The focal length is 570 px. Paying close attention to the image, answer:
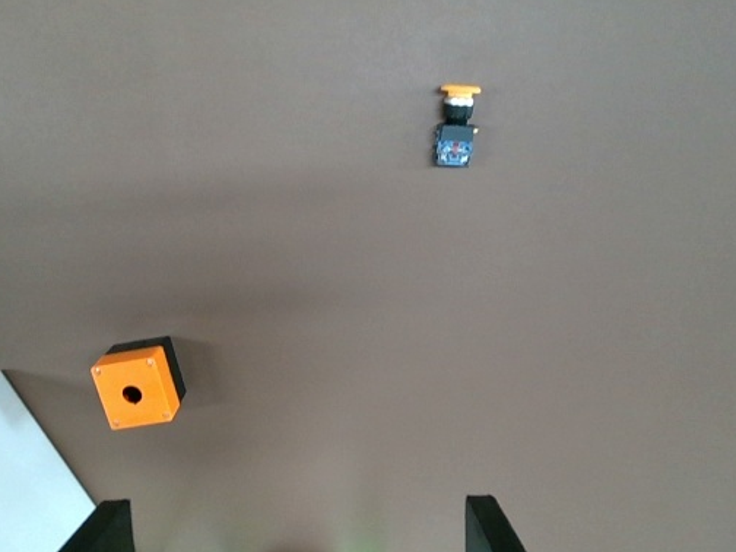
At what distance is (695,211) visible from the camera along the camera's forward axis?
629 millimetres

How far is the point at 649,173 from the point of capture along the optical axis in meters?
0.61

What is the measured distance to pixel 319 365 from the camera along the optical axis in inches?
25.97

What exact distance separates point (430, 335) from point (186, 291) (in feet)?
0.93

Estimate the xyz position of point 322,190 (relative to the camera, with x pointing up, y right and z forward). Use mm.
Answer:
(90, -50, 604)

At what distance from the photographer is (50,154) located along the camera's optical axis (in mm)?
578

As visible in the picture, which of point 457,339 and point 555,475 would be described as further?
point 555,475

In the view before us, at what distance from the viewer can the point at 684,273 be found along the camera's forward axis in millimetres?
649

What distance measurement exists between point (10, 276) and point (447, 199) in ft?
1.62

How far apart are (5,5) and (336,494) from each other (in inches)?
25.64

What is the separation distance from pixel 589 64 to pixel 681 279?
0.26 metres

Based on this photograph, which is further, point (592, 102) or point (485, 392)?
point (485, 392)

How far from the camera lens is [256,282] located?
62.8 centimetres

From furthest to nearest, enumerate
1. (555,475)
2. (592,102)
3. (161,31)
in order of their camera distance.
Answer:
(555,475)
(592,102)
(161,31)

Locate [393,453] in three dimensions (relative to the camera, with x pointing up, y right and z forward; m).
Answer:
(-0.222, 0.031, 0.698)

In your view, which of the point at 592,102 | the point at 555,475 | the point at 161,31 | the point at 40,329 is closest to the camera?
the point at 161,31

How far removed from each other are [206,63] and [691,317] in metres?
0.60

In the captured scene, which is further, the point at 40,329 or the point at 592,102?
the point at 40,329

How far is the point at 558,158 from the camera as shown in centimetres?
60.7

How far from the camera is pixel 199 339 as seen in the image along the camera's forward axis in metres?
0.64

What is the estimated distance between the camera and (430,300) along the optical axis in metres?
0.64

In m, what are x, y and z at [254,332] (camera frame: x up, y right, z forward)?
(-0.065, -0.131, 0.645)

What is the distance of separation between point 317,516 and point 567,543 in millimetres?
336
